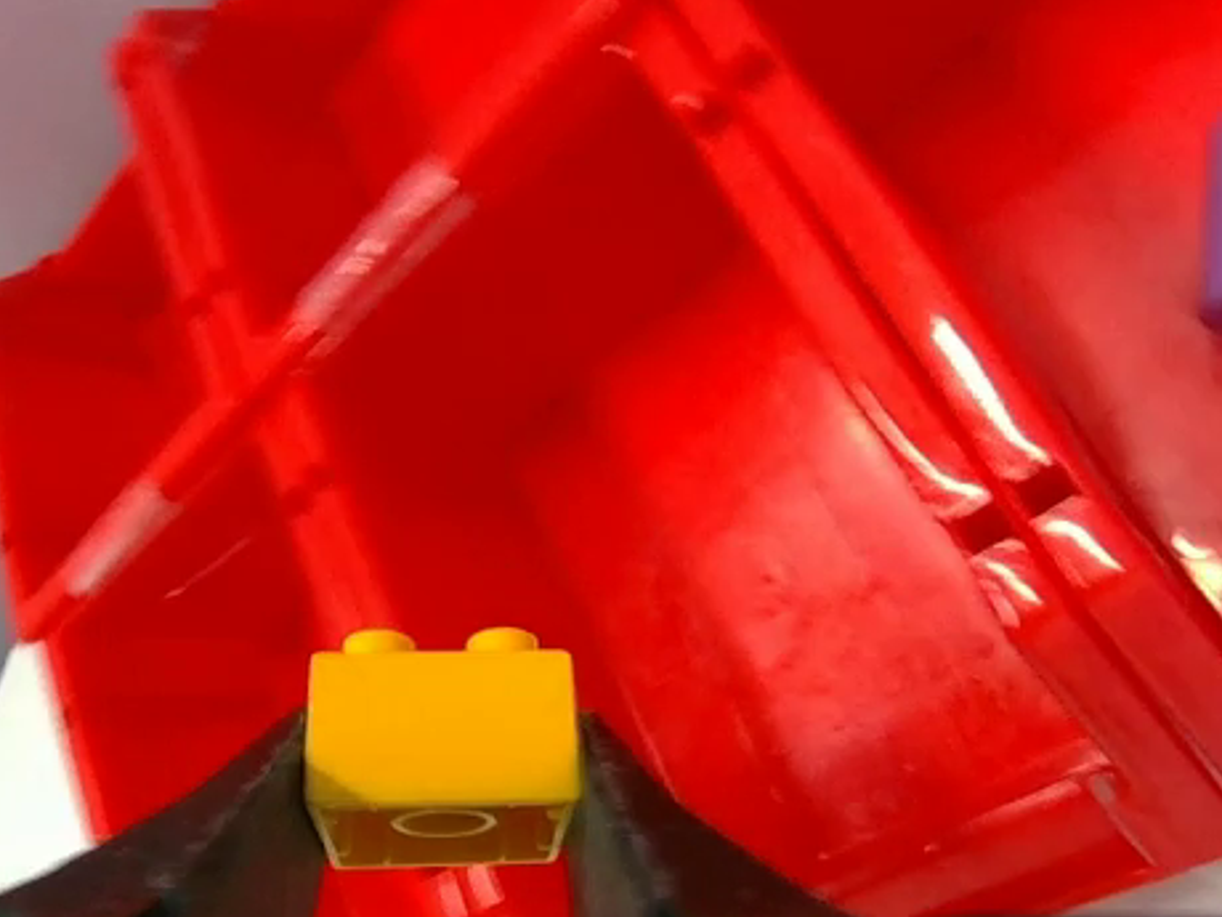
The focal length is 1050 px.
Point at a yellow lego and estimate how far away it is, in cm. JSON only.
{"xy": [442, 758], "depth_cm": 12.7}
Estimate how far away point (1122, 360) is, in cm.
20.5
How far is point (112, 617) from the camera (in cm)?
30.3
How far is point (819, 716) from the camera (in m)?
0.240
